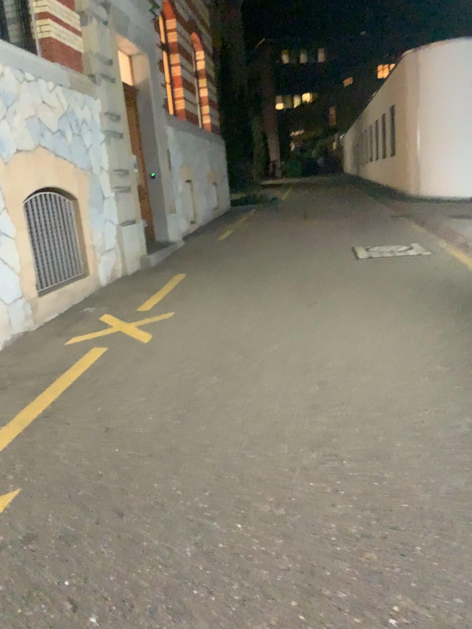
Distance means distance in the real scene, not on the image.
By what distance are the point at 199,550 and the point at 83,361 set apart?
8.19 feet

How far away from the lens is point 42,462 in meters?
2.88

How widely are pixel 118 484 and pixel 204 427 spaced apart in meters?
0.66

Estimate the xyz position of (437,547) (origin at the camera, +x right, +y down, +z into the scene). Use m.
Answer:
(0.79, 0.93, 2.04)

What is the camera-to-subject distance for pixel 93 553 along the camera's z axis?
2.14 m

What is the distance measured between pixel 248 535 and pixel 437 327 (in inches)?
117

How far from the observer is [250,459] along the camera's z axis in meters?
2.73

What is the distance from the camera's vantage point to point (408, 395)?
10.9ft

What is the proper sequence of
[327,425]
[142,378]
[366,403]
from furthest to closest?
[142,378] > [366,403] > [327,425]

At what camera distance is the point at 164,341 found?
181 inches

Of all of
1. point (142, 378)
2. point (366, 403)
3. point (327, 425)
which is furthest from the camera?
point (142, 378)

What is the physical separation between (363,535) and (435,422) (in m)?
1.06

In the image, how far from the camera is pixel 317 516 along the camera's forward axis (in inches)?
88.9

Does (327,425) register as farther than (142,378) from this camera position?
No

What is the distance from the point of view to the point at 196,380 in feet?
12.4

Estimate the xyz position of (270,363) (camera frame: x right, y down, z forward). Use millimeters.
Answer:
(270, 426, 3994)

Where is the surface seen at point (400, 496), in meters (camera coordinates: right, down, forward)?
(0.74, 0.84, 2.35)

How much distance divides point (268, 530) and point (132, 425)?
1.28m

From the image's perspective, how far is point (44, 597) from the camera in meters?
1.92

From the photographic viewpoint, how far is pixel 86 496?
2.53 metres

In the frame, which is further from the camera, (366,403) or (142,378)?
(142,378)

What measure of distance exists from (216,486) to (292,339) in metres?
2.12
